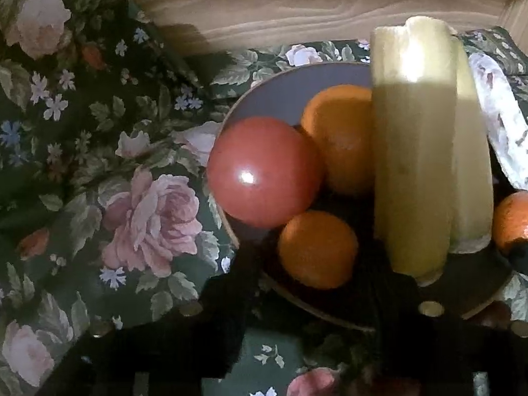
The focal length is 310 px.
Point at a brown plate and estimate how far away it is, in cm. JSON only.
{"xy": [471, 281], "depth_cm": 13.6}
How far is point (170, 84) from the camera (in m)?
0.210
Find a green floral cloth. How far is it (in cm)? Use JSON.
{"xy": [57, 134], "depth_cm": 13.1}
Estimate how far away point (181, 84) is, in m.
0.220
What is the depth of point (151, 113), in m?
0.201
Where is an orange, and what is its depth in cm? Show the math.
Position in the image: (315, 244)
Edge pixels: (308, 285), (325, 212)
Apparent size = √((325 − 308)² + (285 − 212)²) = 75 px
Actual size ≈ 2.9 cm
Depth = focal length × actual size / apparent size = 310 × 2.9 / 75 = 12.0 cm
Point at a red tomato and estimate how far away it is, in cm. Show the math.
Position in the image: (264, 168)
Edge pixels: (213, 146), (314, 197)
Apparent size = √((314 − 213)² + (197 − 146)²) = 113 px
Actual size ≈ 4.7 cm
Depth = focal length × actual size / apparent size = 310 × 4.7 / 113 = 12.9 cm
